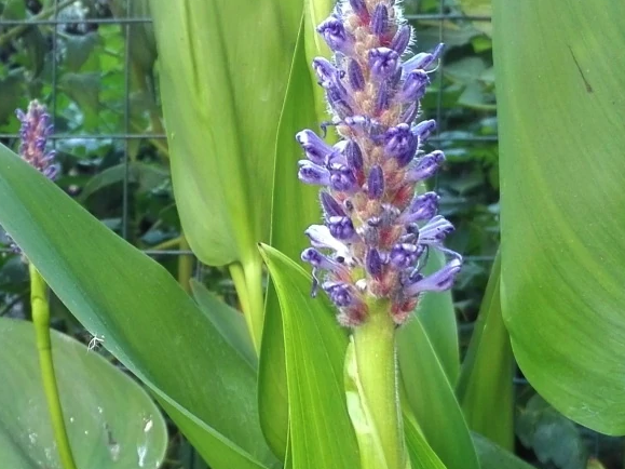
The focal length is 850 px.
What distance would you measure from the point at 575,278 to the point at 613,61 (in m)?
0.11

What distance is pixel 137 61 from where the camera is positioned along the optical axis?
3.29 feet

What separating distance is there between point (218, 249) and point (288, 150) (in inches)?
6.2

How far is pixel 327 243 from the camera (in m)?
0.28

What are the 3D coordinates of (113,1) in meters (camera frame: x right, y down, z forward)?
(-0.24, -0.28, 1.02)

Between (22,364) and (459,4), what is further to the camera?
(459,4)

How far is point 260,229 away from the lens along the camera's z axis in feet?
1.91

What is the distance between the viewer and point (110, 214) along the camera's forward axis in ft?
3.40

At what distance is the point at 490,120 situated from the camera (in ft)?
3.44

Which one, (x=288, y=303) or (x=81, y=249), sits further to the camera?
(x=81, y=249)

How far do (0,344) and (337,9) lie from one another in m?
0.54

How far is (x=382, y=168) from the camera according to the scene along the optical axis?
0.27 m

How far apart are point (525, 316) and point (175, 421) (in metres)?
0.20

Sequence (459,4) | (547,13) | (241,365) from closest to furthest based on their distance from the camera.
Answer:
(547,13) → (241,365) → (459,4)

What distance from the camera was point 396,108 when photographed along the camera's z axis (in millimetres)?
275

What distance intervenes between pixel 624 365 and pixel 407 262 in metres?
0.24

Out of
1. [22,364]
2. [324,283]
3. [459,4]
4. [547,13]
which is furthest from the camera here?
[459,4]

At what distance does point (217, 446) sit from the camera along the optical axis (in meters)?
0.45

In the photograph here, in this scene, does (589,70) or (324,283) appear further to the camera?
(589,70)

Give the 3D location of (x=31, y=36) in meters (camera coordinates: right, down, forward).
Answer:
(-0.33, -0.23, 0.99)

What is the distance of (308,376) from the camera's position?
317 mm

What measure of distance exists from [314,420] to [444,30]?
727mm

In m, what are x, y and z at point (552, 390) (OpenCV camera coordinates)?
(0.13, 0.09, 0.47)
